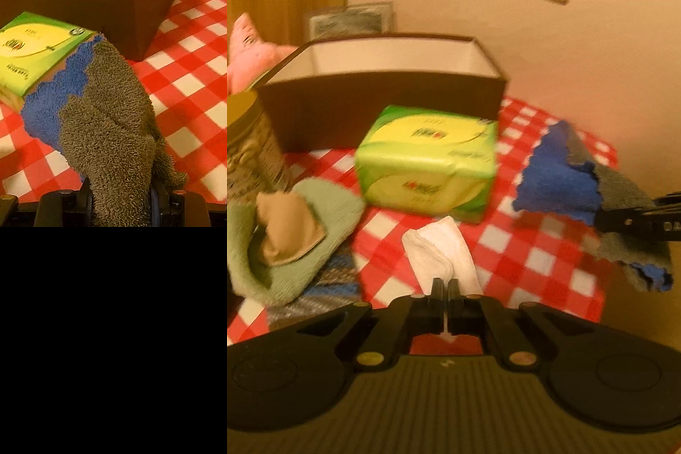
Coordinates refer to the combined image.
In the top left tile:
Find out if the grey-blue towel at pixel x=112, y=120 is farther than 20 cm from the camera Answer: No
Which is further off, the spot at x=108, y=179 or the spot at x=33, y=139? Answer: The spot at x=33, y=139
Depth estimate for the spot at x=168, y=112, please. No need to be exact. Answer: 28 cm
Estimate the distance between the camera and the spot at x=113, y=202. No need to be exact. Answer: 11 cm
How much distance separates the camera from the spot at x=20, y=56? No need to be exact. Answer: 25 cm
